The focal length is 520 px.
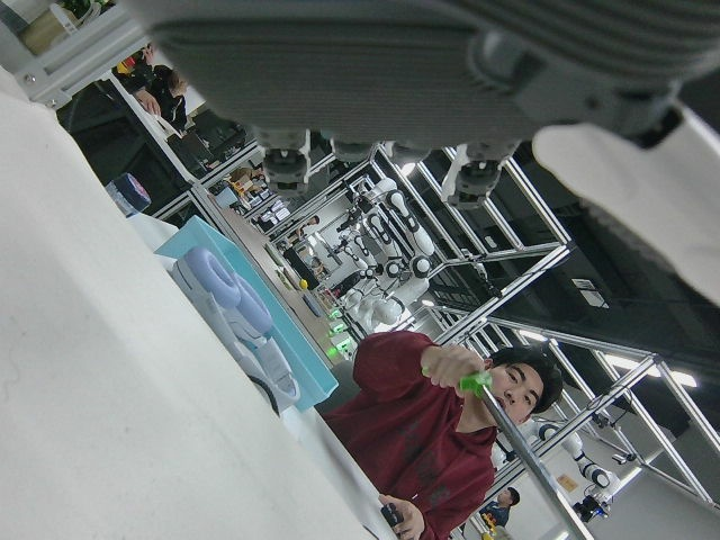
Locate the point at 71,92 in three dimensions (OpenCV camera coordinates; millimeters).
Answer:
(-311, -188, 556)

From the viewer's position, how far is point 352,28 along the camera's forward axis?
0.070 meters

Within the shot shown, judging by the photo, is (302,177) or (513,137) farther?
(302,177)

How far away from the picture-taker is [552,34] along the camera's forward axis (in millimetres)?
63

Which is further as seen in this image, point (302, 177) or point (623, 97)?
point (302, 177)

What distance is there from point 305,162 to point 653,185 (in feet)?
0.344

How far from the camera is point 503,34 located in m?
0.066

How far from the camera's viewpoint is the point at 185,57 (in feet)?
0.251

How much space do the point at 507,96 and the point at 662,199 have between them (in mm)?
28

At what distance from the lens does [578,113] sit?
72 millimetres

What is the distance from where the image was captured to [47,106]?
19.20 inches

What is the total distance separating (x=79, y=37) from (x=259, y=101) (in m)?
0.565

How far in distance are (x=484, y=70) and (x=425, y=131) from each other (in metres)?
0.013

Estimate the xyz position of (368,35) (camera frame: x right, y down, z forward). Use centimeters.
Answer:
(0.1, -3.1, 7.0)

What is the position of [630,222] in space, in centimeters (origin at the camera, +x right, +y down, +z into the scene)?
(4.3, -0.7, 8.3)

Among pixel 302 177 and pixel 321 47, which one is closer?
pixel 321 47

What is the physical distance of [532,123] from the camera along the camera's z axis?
76mm

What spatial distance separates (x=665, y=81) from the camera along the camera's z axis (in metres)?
0.065

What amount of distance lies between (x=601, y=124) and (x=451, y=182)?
13.0 centimetres

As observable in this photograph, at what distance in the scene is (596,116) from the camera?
0.072 m
